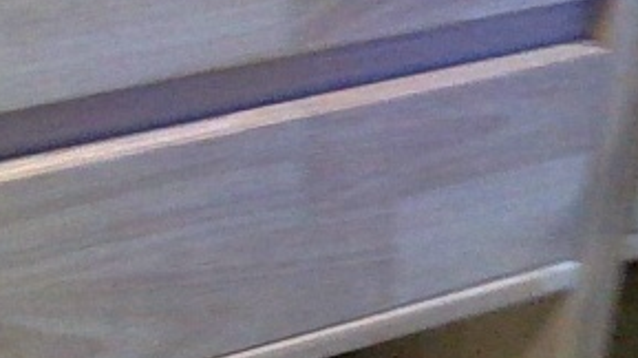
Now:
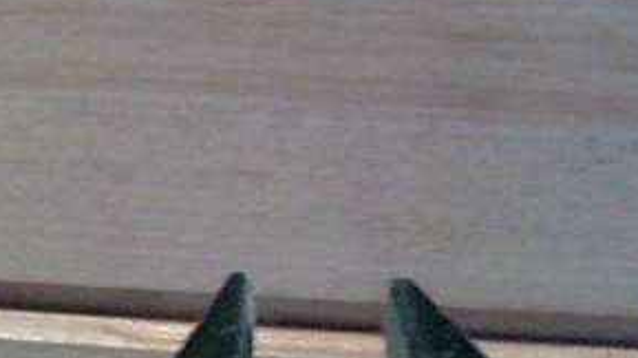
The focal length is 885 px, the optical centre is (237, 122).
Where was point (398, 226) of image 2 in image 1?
[39, 18]
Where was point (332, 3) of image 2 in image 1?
out of view
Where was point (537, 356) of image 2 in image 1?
[201, 126]
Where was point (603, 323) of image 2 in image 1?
[244, 79]
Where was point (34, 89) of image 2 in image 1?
out of view
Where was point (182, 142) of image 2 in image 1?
out of view
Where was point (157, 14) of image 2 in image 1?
out of view
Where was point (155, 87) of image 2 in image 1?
out of view
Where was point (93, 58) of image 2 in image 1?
out of view
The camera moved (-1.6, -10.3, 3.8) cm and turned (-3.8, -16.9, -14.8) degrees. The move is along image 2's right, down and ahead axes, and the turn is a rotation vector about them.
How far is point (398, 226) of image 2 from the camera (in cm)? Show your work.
Same point in image 1: (39, 18)
Lens distortion: small
With the camera's turn undone = (39, 18) rotated by (3.8, 16.9, 14.8) degrees = (340, -53)
Parallax in y = -53 − 226 = -279 px
Pixels from centre = -53 − 122 = -175 px
Depth = (focal length × move down − pixels from centre × move ahead) ÷ parallax = (885 × (-10.3) − (-175) × 3.8) ÷ (-279) = (-9115.5 − (-665)) ÷ (-279) = -8450.5 ÷ (-279) = 30.3 cm
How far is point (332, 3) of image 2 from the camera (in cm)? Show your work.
Same point in image 1: out of view, so can't triangulate
Depth by eye ≈ 25.8 cm
